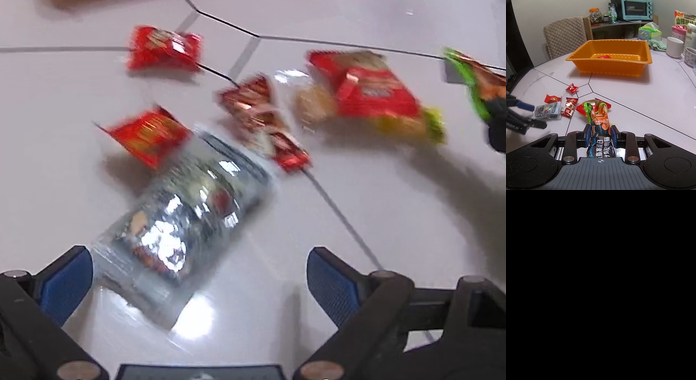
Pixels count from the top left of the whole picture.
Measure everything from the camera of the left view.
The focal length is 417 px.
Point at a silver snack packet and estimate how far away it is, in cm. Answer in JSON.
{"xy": [184, 222], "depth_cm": 16.8}
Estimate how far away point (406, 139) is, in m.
0.236
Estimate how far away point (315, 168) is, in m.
0.217
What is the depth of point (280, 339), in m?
0.168
